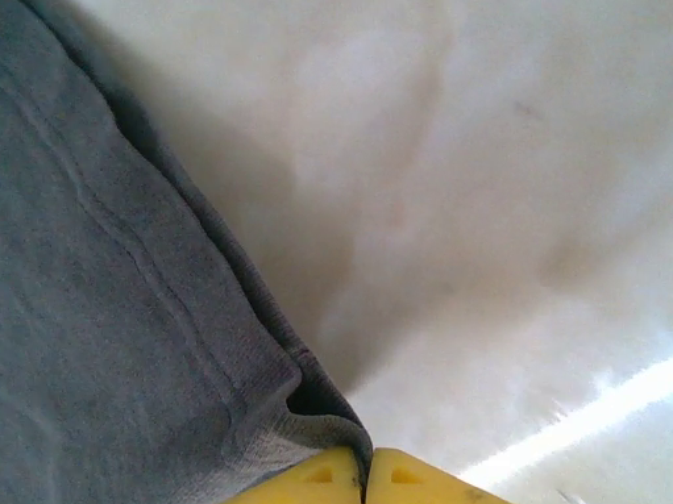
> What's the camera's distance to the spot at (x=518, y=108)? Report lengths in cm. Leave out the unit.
9.5
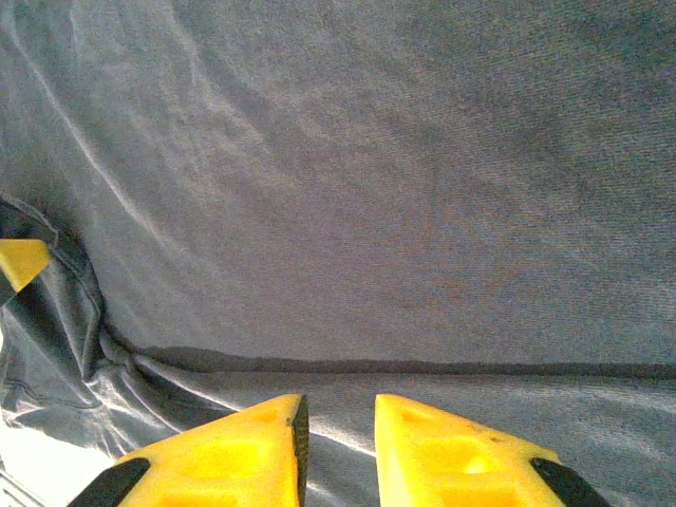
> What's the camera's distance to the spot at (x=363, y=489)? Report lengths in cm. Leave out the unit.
19.6
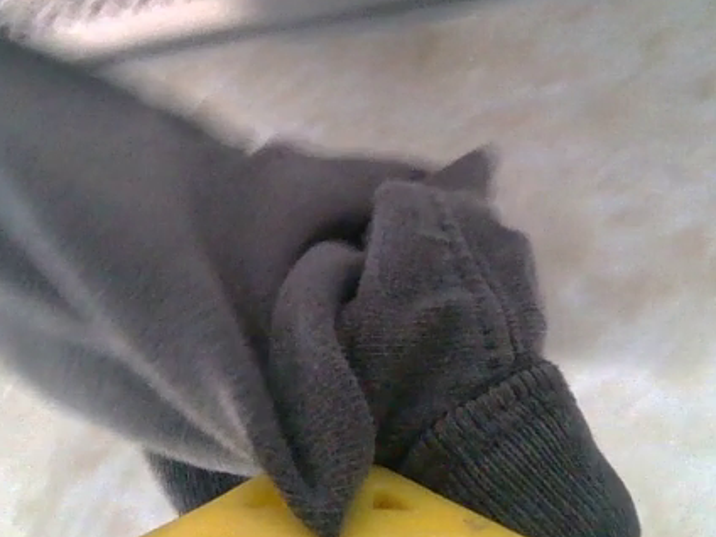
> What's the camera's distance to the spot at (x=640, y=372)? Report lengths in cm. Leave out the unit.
35.8
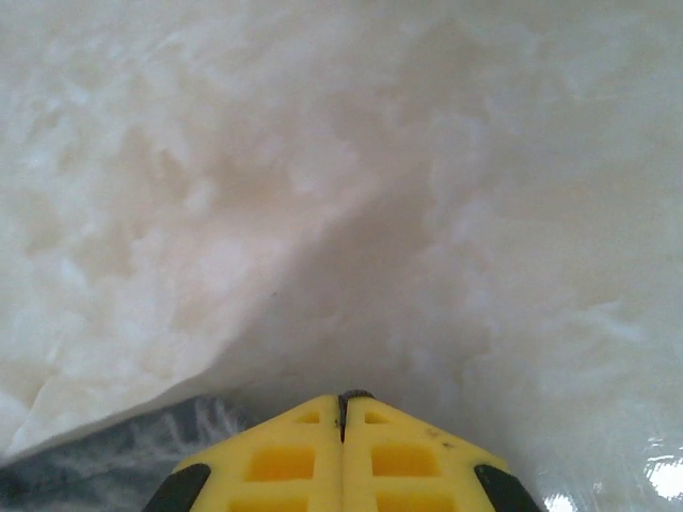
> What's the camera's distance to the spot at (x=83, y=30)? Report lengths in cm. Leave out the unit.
18.4
